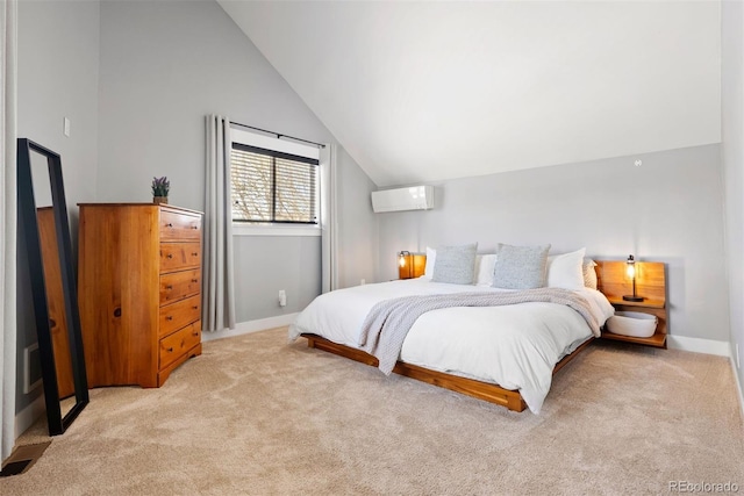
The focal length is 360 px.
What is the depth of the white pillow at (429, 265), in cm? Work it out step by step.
Endpoints: (431, 247), (429, 279)
Physical size ~ 38.5 cm
Size in pixels = sqrt((431 - 429)**2 + (279 - 247)**2) = 32 px
Depth = focal length * physical size / size in pixels = 360 * 38.5 / 32 = 433.1 cm
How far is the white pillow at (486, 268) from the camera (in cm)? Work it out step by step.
Endpoints: (487, 254), (485, 285)
Physical size ~ 33.9 cm
Size in pixels = sqrt((487 - 485)**2 + (285 - 254)**2) = 31 px
Depth = focal length * physical size / size in pixels = 360 * 33.9 / 31 = 393.7 cm
